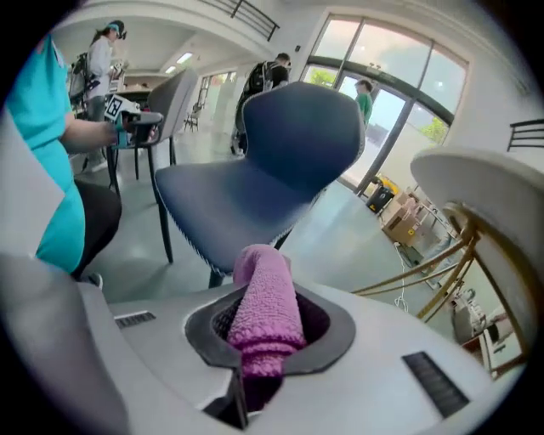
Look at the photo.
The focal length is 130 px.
distance from the chair at (256, 179) to the spot at pixel (330, 201) (m): 1.620
the chair at (256, 179) distance from lens (m): 0.426
camera depth of the spot at pixel (262, 144) (m): 0.460
shallower of the spot at pixel (283, 104) and the spot at pixel (258, 140): spot at pixel (283, 104)
the spot at pixel (237, 177) camera range (m): 0.395
the spot at pixel (283, 104) to the spot at pixel (237, 177) straight line (m): 0.314
camera range to the spot at pixel (365, 206) (m): 2.348
